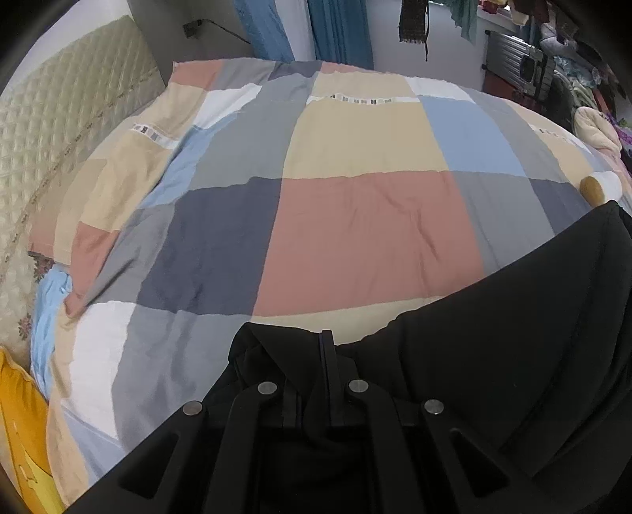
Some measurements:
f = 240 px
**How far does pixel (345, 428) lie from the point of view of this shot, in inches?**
3

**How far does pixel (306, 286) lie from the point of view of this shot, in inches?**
9

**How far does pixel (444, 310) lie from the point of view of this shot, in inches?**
6

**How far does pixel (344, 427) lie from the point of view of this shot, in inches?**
3

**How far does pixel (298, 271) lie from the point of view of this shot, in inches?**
10

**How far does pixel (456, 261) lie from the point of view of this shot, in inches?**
9

